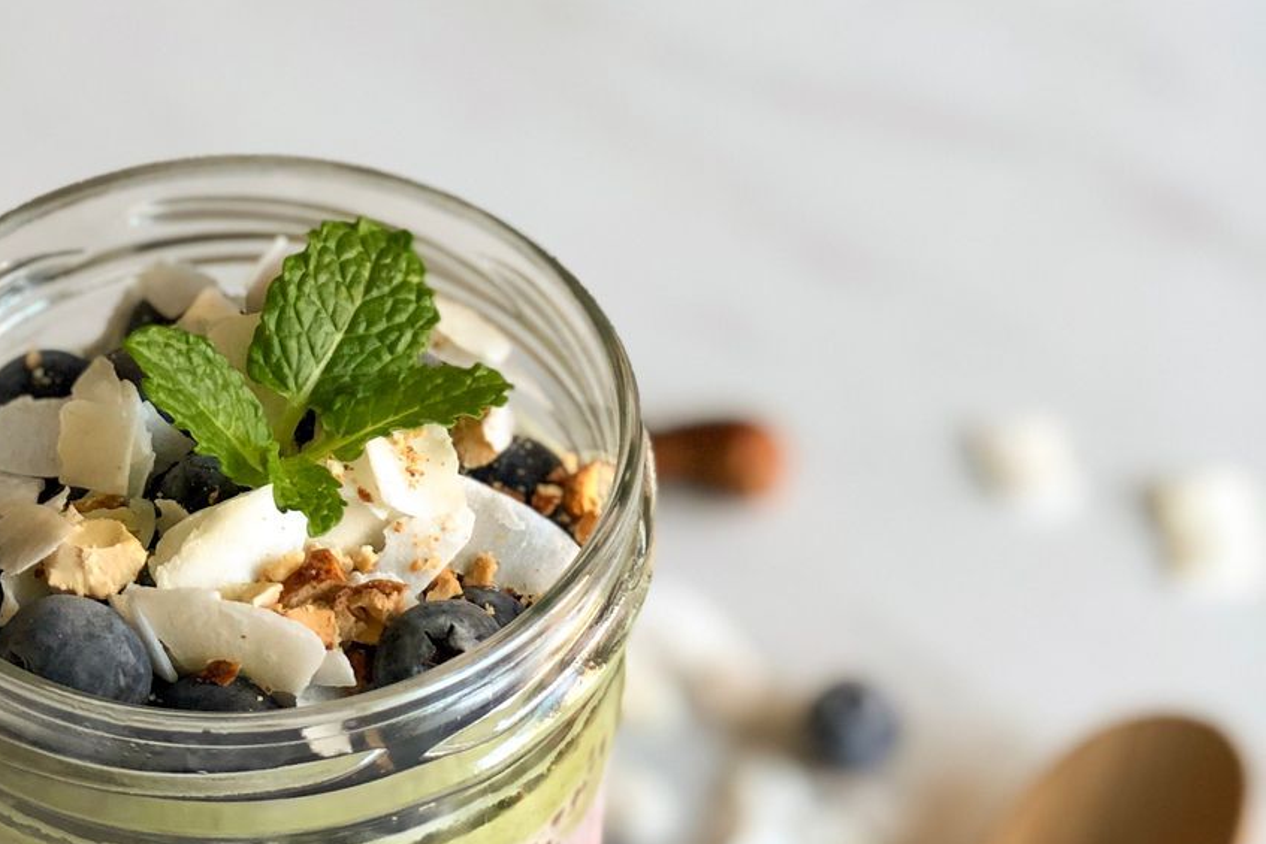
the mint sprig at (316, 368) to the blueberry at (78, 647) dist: 4 centimetres
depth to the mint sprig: 37 centimetres
